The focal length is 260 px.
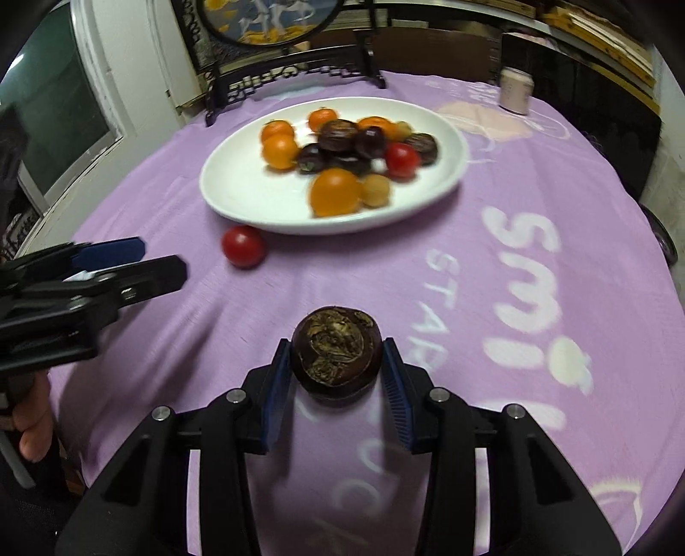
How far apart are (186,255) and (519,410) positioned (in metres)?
0.244

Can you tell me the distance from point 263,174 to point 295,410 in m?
0.217

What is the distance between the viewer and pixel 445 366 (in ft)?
0.417

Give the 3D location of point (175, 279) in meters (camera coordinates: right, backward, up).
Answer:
(-0.084, -0.117, 0.000)

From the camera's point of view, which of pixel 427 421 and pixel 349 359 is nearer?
pixel 427 421

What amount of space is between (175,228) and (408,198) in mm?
221

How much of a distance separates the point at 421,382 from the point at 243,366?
0.103 metres

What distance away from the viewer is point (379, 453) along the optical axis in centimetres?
10.6

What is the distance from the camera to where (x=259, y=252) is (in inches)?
6.92

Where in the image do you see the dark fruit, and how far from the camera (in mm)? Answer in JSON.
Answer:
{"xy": [336, 355], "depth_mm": 104}

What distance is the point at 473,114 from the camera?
1.036ft

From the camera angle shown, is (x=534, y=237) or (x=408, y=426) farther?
(x=534, y=237)

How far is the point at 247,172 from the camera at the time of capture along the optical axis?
250 millimetres

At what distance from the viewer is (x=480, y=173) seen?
22.2 centimetres

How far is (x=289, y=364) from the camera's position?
110 millimetres

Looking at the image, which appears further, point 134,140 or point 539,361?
point 134,140

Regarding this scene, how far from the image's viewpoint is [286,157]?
0.737ft

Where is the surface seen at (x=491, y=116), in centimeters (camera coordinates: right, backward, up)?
(24.6, -31.2, 26.4)
